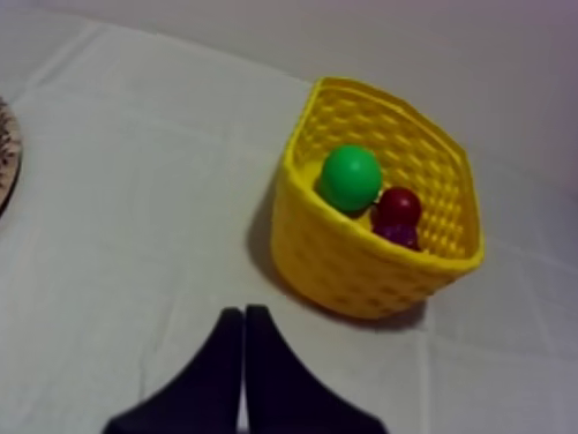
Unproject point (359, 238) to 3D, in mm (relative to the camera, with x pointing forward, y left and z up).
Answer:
(285, -45, -14)

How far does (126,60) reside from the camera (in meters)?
0.504

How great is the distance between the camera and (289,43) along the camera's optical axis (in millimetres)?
591

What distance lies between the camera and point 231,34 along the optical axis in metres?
0.583

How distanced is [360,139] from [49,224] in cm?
31.8

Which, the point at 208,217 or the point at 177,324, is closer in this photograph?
the point at 177,324

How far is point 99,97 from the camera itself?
1.447 feet

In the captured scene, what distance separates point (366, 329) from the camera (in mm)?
366

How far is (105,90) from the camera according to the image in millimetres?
453

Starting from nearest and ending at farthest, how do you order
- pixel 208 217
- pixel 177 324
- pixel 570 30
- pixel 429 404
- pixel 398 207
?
pixel 177 324
pixel 429 404
pixel 208 217
pixel 398 207
pixel 570 30

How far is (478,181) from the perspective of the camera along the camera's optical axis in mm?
615

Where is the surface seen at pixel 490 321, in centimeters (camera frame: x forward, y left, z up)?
(43.0, -21.3, -10.9)

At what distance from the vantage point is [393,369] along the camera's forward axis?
348 mm

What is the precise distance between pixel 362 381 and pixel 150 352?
0.534 feet

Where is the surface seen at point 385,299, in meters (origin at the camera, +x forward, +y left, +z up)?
(0.332, -0.074, -0.062)

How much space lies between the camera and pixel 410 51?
1.946 ft

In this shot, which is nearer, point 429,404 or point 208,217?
point 429,404

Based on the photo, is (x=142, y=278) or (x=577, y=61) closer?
(x=142, y=278)

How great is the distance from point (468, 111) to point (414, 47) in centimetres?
13.7

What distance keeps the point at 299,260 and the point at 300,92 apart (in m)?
0.325

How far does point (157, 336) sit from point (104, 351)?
0.130 feet

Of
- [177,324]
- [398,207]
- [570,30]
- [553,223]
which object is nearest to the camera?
[177,324]

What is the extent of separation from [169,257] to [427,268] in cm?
19.4
